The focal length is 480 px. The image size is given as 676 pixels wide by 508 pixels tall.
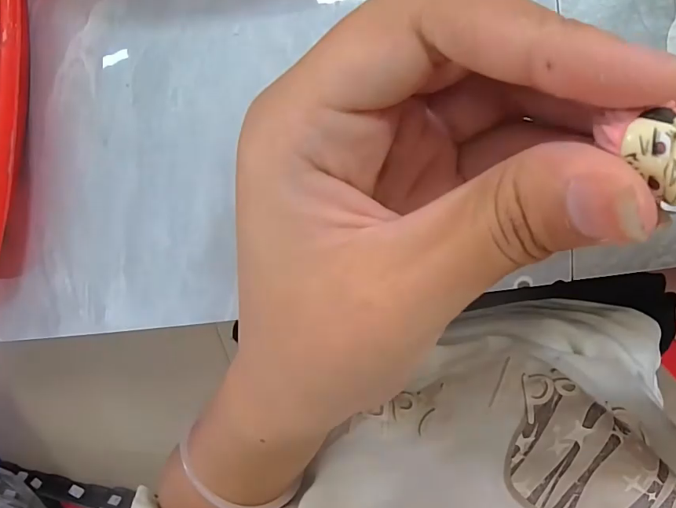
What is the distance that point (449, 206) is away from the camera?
8.4 centimetres

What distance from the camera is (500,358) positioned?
0.234 meters

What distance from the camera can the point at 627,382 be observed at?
0.246 meters

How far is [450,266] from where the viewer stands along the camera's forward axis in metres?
0.079

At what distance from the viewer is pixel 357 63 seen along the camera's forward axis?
7.3 centimetres

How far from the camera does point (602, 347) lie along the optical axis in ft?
0.870
